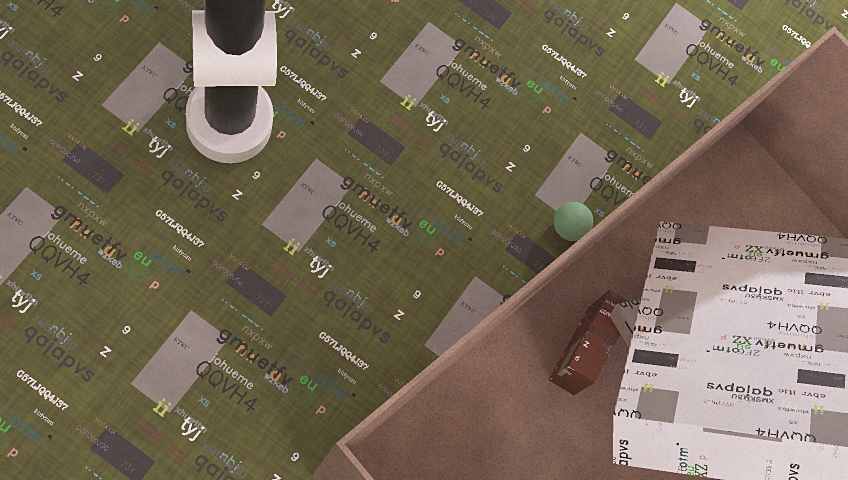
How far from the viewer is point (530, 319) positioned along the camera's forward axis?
126.8 centimetres

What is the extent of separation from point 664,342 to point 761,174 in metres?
0.342

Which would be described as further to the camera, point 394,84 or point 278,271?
point 394,84

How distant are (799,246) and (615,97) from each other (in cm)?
27.3

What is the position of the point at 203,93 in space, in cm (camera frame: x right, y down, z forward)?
(-21.6, -14.4, 124.6)

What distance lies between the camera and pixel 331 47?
1322 mm

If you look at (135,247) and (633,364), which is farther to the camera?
(135,247)

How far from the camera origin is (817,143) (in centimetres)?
129.1

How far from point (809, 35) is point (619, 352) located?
0.442 m

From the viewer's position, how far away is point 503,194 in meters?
1.306

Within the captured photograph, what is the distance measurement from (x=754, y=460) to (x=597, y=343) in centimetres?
22.1

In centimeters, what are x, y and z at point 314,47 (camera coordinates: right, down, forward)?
(-11.4, -20.0, 131.8)

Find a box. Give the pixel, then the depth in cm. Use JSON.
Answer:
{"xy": [588, 346], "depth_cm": 119.4}

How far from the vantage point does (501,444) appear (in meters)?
1.226

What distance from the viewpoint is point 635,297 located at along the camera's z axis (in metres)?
1.294

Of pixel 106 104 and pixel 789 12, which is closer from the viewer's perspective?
pixel 106 104

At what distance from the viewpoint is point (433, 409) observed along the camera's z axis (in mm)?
1225

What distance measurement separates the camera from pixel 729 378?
1.054 metres
